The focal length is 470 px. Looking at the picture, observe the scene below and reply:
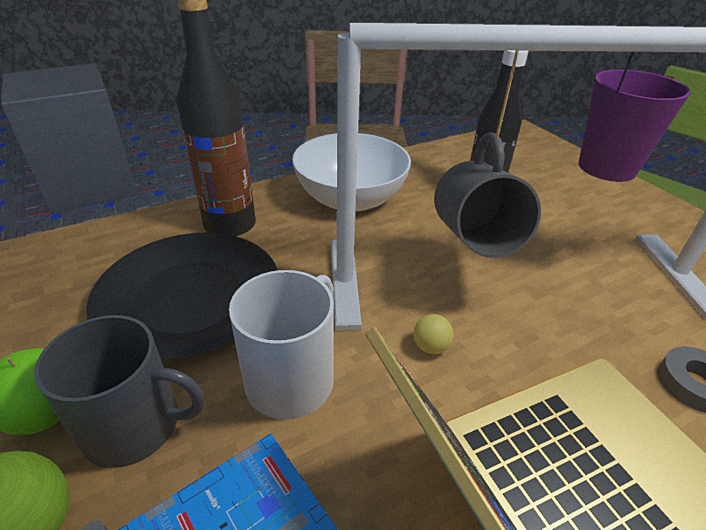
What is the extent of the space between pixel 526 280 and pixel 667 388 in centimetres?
19.4

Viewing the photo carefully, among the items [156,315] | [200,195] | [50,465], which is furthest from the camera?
[200,195]

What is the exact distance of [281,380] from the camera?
1.352 ft

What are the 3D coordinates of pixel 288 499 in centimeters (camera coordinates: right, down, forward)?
(-4.6, 16.5, 33.2)

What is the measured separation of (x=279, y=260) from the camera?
634 millimetres

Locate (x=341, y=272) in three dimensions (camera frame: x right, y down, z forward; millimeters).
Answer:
(-13, 9, 576)

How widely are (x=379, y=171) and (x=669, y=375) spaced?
0.489 meters

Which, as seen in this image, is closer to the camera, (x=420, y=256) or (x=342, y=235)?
(x=342, y=235)

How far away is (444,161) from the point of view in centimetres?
86.5

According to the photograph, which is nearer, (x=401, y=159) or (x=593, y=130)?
(x=593, y=130)

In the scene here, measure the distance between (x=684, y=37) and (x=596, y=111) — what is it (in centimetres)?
9.3

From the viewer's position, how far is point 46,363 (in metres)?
0.382

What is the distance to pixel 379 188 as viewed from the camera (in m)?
0.659

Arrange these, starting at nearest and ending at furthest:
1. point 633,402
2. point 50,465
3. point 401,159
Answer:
1. point 50,465
2. point 633,402
3. point 401,159

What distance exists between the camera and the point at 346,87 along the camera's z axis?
432 mm

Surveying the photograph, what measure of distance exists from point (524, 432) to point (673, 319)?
280 mm

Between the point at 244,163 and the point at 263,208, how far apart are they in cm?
11.3

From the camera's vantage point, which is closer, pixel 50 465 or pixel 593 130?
pixel 50 465

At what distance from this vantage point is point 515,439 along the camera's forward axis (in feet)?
1.403

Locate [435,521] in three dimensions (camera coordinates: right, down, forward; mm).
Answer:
(67, 208, 384)

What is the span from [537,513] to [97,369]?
403 mm

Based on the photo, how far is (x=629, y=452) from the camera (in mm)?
422

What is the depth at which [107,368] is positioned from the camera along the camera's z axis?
0.446 meters
